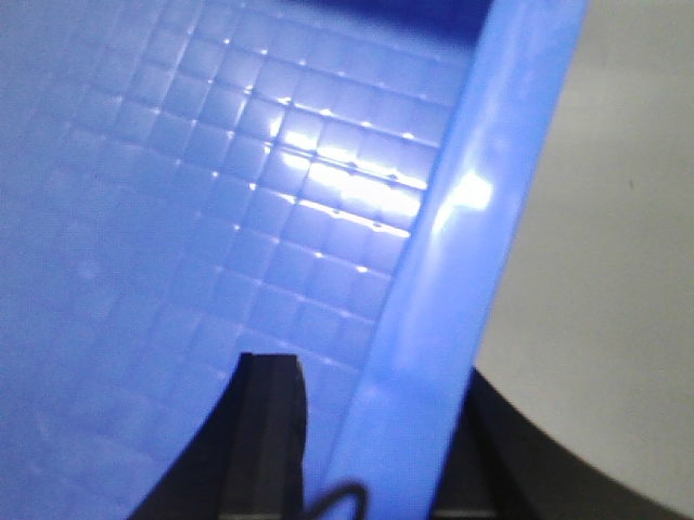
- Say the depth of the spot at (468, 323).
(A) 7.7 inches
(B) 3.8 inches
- (B)
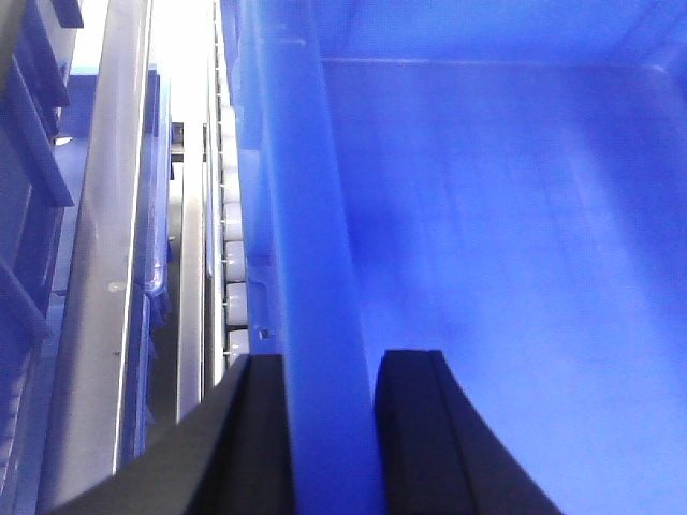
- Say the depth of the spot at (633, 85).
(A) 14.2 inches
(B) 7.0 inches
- (A)
